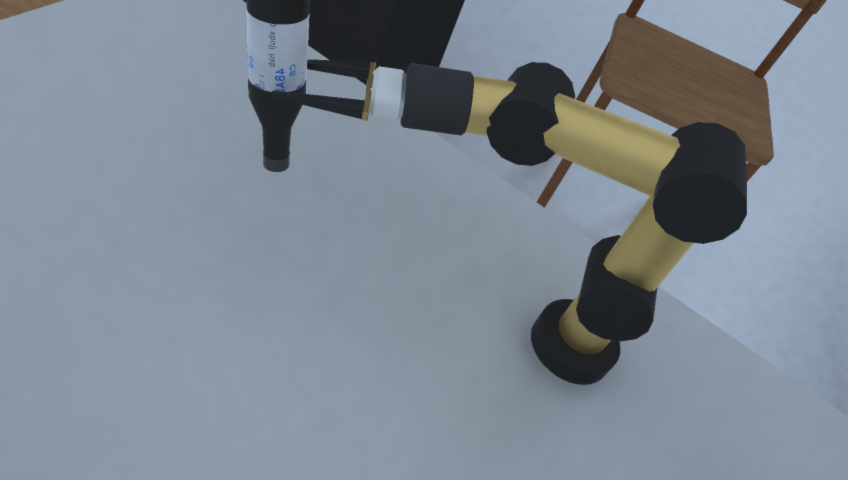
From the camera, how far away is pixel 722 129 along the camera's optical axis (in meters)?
0.67

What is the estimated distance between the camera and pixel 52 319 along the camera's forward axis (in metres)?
0.69

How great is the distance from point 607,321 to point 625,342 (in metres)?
0.16

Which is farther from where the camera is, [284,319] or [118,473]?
[284,319]

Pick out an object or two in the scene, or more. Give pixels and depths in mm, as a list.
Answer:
- bottle (276, 70): 711 mm

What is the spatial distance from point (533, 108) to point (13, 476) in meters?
0.57

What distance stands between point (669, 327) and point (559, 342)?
21.0cm

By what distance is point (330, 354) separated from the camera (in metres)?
0.76

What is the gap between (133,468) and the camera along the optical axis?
624 mm

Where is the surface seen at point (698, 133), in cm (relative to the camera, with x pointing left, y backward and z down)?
(-25.5, -66.4, -9.9)

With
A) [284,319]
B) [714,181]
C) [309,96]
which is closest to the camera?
[714,181]

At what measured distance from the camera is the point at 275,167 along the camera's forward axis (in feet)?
2.67

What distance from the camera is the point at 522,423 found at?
2.555ft

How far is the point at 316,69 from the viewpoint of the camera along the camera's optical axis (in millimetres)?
777

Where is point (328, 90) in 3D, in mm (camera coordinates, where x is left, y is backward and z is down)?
(141, -1060, -221)

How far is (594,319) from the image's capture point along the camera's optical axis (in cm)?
76.6

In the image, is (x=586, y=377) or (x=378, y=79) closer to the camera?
(x=378, y=79)

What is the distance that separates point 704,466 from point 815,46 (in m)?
3.29
